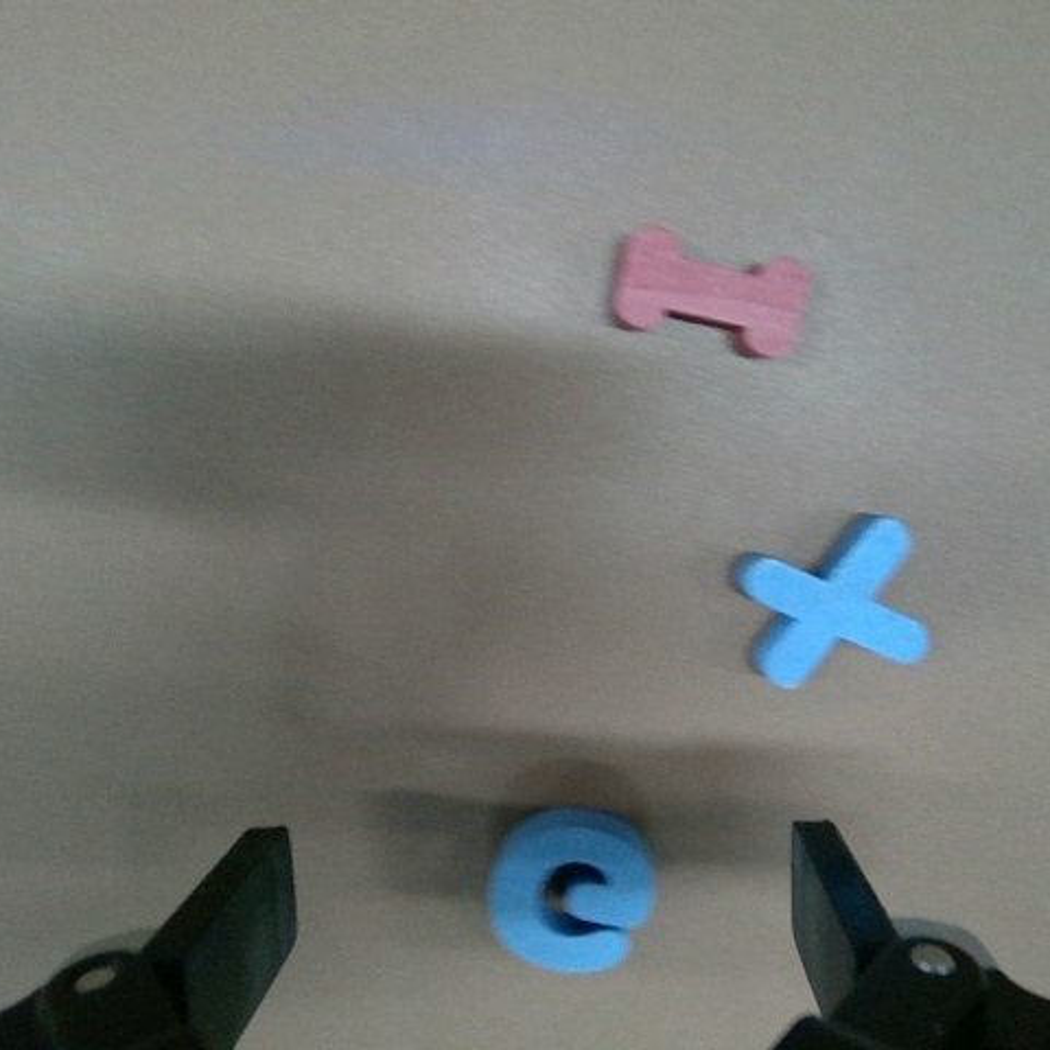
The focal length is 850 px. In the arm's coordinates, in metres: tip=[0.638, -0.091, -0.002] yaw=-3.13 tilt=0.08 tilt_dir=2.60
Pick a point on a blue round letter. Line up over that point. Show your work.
Blue round letter: pixel (569, 889)
Where the gripper would land: (544, 836)
Gap right in the picture: about 0.005 m
Gap up in the picture: about -0.010 m
Picture right, in the arm's axes = (cos(yaw), sin(yaw)) = (cos(-3.13), sin(-3.13)) = (-1.000, -0.012)
Picture up, in the arm's axes = (-sin(yaw), cos(yaw)) = (0.012, -1.000)
Move = gap right * picture right + gap up * picture up = 0.005 * (-1.000, -0.012) + (-0.010) * (0.012, -1.000) = (-0.005, 0.010) m
Goal = tip + move = (0.638, -0.091) + (-0.005, 0.010) = (0.633, -0.081) m
Length of the move = sqrt((-0.005)^2 + 0.010^2) = 0.011 m
Lined up to begin with (within 0.02 m)? 0.011 < 0.02, so yes
